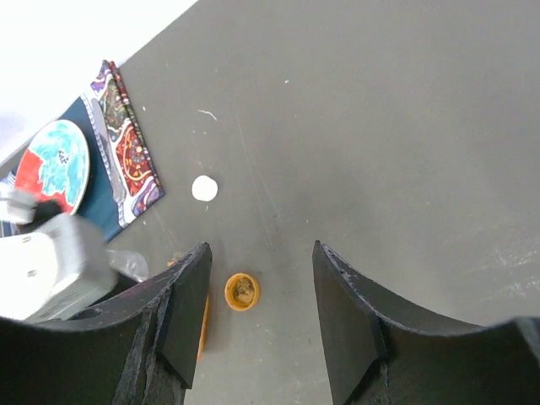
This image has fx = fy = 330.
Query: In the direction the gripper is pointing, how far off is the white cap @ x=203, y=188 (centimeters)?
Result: 20.7 centimeters
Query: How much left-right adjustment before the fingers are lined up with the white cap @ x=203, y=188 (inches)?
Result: 3.1 inches to the left
